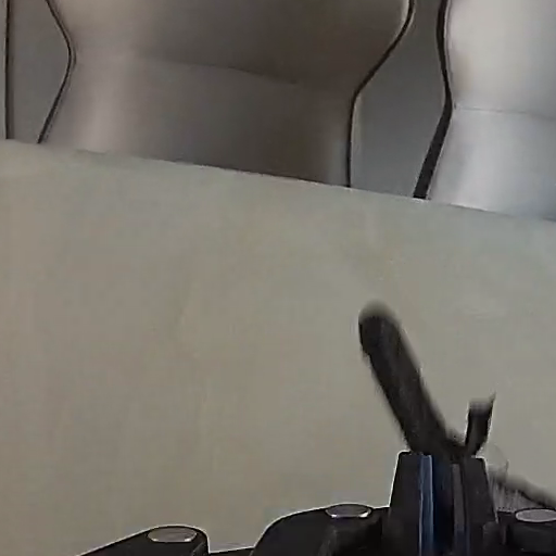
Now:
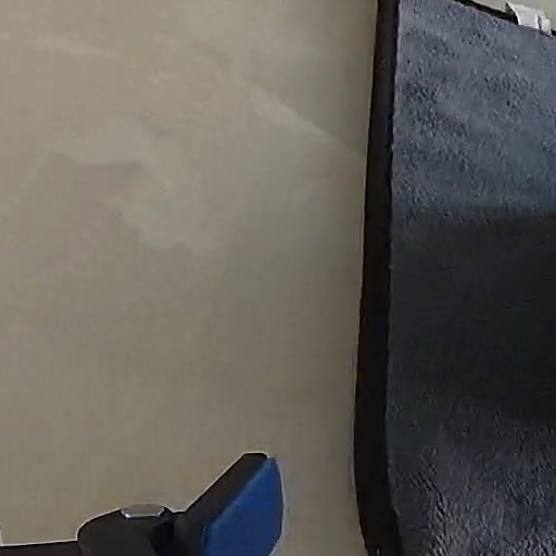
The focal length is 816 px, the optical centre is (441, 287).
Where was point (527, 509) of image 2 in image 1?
out of view
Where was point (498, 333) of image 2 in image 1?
out of view
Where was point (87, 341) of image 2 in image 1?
out of view
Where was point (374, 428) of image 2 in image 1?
out of view
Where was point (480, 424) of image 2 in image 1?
out of view
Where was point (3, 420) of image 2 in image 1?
out of view
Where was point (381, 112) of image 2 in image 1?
out of view
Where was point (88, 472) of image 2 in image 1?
out of view
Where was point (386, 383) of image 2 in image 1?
out of view
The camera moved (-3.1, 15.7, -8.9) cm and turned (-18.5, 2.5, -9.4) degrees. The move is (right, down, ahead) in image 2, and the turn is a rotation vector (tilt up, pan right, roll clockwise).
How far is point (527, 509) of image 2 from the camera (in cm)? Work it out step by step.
Same point in image 1: out of view, so can't triangulate
Estimated depth ≈ 21.6 cm
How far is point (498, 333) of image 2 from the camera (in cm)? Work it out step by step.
Same point in image 1: out of view, so can't triangulate
Estimated depth ≈ 25.0 cm
